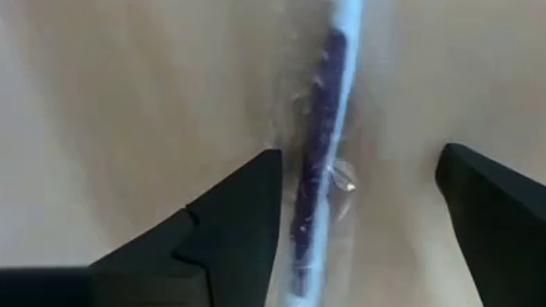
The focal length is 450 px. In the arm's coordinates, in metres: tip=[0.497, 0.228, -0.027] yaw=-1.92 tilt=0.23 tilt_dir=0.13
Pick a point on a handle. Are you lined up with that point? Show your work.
Handle: at (304, 195)
Where the gripper would land: (375, 166)
Offset right in the picture ≈ -0.018 m
Offset up in the picture ≈ -0.008 m
Picture right, in the arm's axes = (cos(yaw), sin(yaw)) = (cos(-1.92), sin(-1.92)) = (-0.342, -0.940)
Picture up, in the arm's axes = (-sin(yaw), cos(yaw)) = (0.940, -0.342)
Move = offset right · picture right + offset up · picture up = -0.018 · (-0.342, -0.940) + (-0.008) · (0.940, -0.342) = (-0.001, 0.020) m
New position = tip + move = (0.497, 0.228) + (-0.001, 0.020) = (0.496, 0.248) m
Length of the move = √((-0.001)² + 0.020²) = 0.02002 m
Lined up (within 0.02 m)? 0.02002 ≥ 0.02, so no
